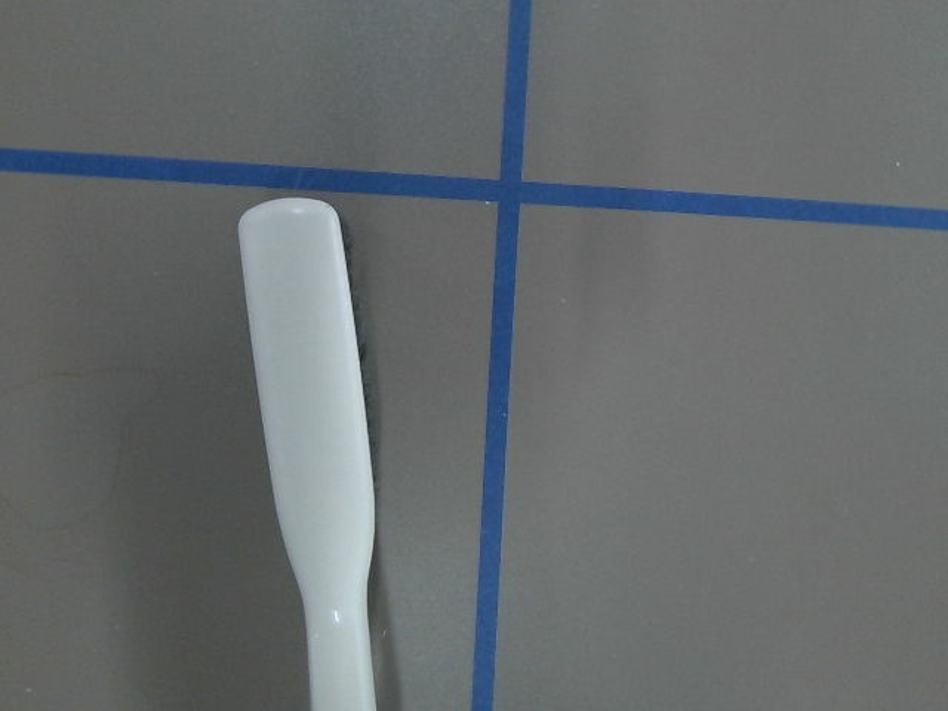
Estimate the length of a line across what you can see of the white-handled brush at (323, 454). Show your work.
Physical size ≈ 4.2 cm
Edge pixels: (270, 462), (368, 449)
Size in the image = √((368 - 270)² + (462 - 449)²) = 99 px
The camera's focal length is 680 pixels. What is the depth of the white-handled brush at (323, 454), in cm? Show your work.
Distance = focal length × physical size / size in the image = 680 × 4.2 / 99 = 28.8 cm
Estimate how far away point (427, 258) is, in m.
0.317
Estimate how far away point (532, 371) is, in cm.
32.2
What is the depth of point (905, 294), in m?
0.336
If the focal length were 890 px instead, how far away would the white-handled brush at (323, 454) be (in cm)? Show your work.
Distance = focal length × physical size / size in the image = 890 × 4.2 / 99 = 37.8 cm
